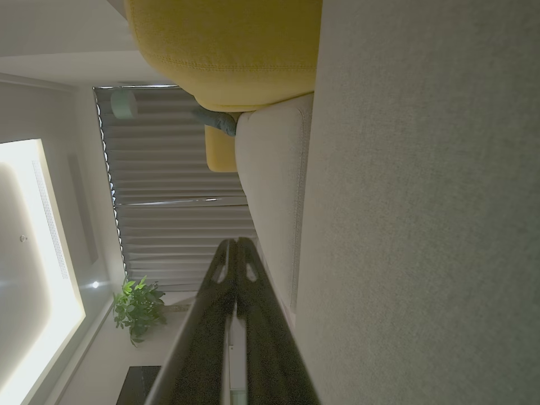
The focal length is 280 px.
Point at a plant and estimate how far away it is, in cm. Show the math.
Location: (138, 306)
Edges: (116, 325), (158, 290)
Span in the image = √((158 − 116)² + (325 − 290)²) = 55 px
Actual span ≈ 72.5 cm
Depth = focal length × actual span ÷ span in the image = 280 × 72.5 ÷ 55 = 369.1 cm
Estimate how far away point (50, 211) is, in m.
3.027
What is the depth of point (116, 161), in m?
3.800
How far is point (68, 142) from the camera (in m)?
3.418
